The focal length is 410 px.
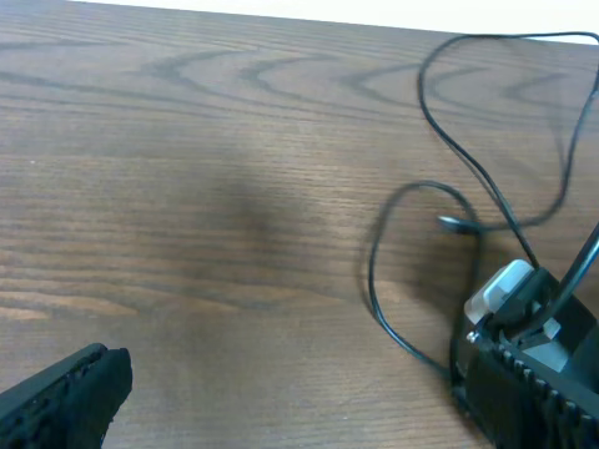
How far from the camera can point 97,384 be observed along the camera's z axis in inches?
2.90

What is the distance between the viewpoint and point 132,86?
15.78 inches

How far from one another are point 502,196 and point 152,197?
0.334 meters

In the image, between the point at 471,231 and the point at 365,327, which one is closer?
the point at 365,327

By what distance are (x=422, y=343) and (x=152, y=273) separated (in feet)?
0.722

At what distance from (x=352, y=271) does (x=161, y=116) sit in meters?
0.232

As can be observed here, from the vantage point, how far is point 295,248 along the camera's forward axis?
0.345 meters

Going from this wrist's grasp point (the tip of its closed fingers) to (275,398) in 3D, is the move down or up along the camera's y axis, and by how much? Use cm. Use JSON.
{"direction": "down", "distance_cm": 9.0}

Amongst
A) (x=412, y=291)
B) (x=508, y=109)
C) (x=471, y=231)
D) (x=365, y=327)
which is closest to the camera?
(x=365, y=327)

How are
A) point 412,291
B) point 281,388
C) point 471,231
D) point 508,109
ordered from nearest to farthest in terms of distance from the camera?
1. point 281,388
2. point 412,291
3. point 471,231
4. point 508,109

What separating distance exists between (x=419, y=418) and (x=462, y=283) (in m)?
0.120

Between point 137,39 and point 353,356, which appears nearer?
point 353,356

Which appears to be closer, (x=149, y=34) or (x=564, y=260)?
(x=564, y=260)

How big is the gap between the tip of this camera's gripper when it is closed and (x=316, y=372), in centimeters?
22.0

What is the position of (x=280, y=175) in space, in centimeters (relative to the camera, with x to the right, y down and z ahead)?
(-1.8, -4.6, 37.7)

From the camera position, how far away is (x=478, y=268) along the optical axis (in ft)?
1.188

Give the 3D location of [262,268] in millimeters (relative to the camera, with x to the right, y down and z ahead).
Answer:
(-30, 36, 332)

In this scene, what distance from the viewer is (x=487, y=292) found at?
21.6 centimetres

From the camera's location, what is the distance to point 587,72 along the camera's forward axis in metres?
0.525

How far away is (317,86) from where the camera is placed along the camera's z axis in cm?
43.8

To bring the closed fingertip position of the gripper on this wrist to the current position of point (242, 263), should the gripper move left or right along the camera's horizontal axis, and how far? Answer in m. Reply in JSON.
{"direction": "left", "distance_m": 0.046}

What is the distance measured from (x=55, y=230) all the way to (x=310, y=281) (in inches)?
8.15

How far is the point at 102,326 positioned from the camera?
0.293 meters

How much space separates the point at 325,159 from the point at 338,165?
0.015m

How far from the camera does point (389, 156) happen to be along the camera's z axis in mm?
408

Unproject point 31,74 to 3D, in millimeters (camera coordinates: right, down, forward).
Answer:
(-258, -145, 389)

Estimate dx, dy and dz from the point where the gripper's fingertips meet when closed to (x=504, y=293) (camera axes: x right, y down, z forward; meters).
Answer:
(0.110, 0.003, 0.120)
